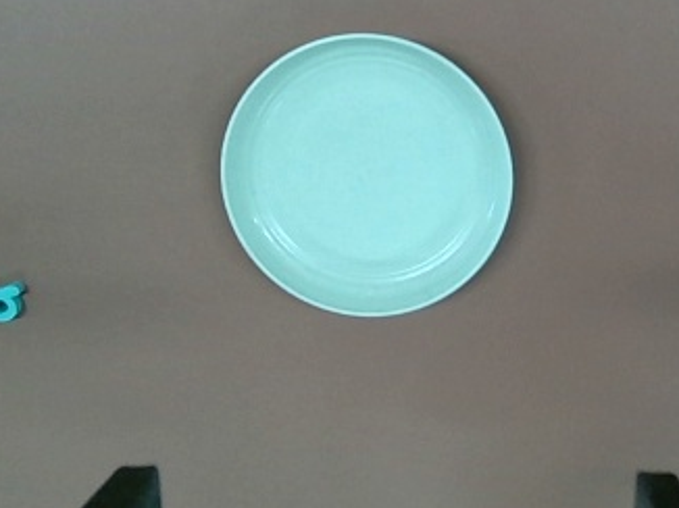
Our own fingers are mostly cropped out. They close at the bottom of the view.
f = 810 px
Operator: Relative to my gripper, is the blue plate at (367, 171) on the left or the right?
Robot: The answer is left.
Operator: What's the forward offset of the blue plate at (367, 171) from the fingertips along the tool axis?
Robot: The blue plate at (367, 171): 41.1 cm.
